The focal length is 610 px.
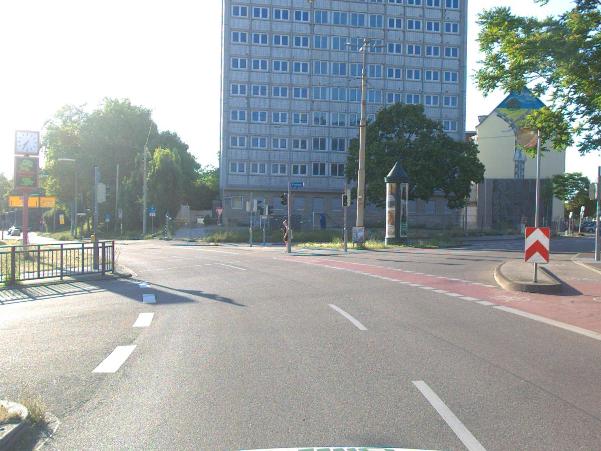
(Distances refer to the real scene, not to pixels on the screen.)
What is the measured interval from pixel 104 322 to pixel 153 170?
60.9 m

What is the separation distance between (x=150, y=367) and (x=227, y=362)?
2.77ft

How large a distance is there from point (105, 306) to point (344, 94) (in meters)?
59.8

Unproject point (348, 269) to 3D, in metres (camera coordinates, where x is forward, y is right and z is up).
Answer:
(19.88, 1.57, -1.35)

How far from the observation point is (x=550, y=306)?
10.8 m

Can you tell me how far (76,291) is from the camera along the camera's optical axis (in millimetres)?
14164

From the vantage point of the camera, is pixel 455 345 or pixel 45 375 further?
pixel 455 345

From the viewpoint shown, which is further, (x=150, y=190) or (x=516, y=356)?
(x=150, y=190)

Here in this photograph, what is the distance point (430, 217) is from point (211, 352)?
65199 millimetres

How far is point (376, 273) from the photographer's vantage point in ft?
59.6

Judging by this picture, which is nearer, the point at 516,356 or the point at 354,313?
the point at 516,356

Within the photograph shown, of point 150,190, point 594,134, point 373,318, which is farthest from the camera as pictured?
point 150,190

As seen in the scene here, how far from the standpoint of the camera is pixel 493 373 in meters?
6.35

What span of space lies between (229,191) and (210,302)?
55.4 m

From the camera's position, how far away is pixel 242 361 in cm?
696

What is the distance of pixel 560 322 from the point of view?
9247 mm

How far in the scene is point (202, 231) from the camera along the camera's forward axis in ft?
202

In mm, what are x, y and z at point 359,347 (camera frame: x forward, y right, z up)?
(7602, 734, -1453)

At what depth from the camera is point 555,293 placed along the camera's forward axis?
12.5 meters

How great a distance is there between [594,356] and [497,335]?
5.22 feet

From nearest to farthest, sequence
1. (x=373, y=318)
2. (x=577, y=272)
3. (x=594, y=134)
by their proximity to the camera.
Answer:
(x=373, y=318), (x=577, y=272), (x=594, y=134)

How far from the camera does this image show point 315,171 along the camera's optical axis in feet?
247

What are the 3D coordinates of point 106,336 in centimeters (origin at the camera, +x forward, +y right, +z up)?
(863, -273, -148)
